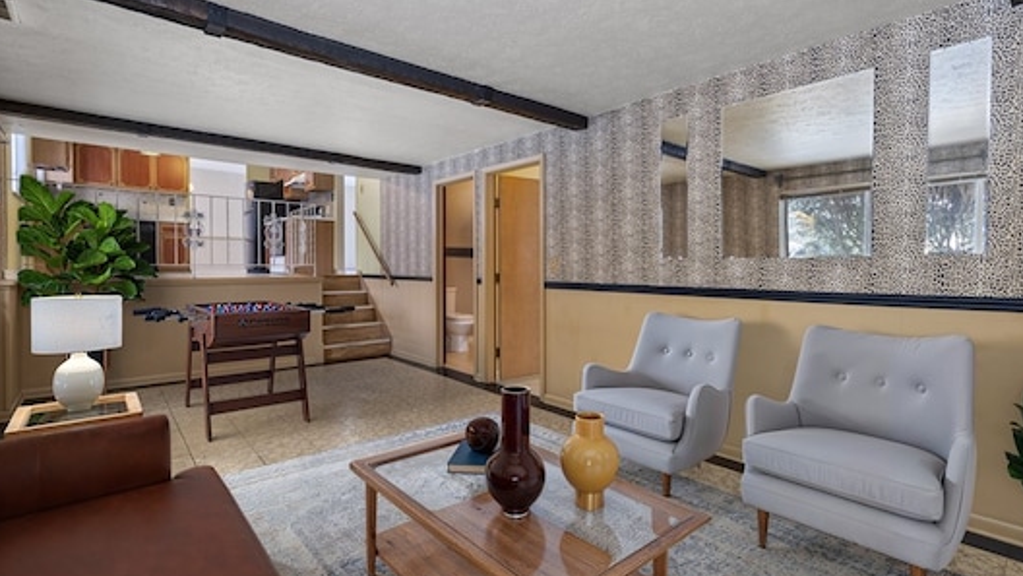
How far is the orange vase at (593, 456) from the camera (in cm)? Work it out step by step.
Endpoints: (580, 412), (592, 512)
Physical span ≈ 33.2 cm
Span in pixels = √((592 - 580)² + (512 - 412)²) = 101 px
Focal length ≈ 510 px
Depth = focal length · physical span / span in pixels = 510 · 33.2 / 101 = 167.6 cm
